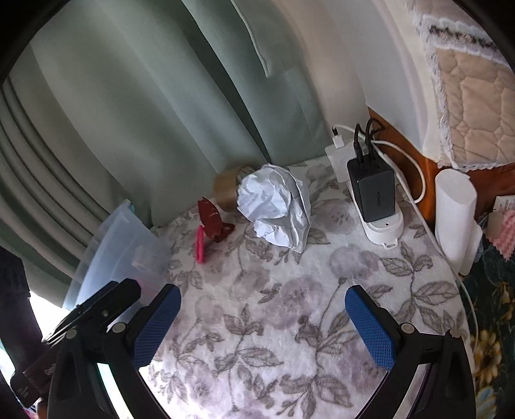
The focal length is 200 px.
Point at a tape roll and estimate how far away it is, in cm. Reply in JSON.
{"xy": [226, 185], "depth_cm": 33.5}
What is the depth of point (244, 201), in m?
0.263
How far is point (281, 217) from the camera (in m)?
0.248
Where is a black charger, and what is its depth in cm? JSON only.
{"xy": [372, 179], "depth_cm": 16.3}
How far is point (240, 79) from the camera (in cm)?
24.1
